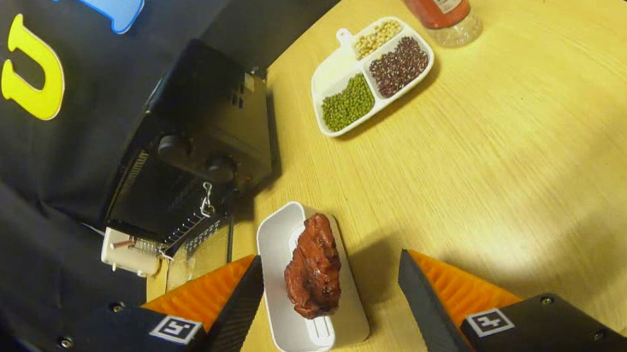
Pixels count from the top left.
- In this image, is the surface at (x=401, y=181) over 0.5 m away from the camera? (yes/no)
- no
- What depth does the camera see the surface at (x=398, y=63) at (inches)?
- 9.6 in
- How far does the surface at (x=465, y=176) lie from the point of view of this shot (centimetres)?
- 17.4 cm
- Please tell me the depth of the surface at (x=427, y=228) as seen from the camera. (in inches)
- 7.2 in
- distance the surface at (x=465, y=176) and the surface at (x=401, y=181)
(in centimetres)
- 5.5 cm
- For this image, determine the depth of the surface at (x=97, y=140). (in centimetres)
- 59.9 cm
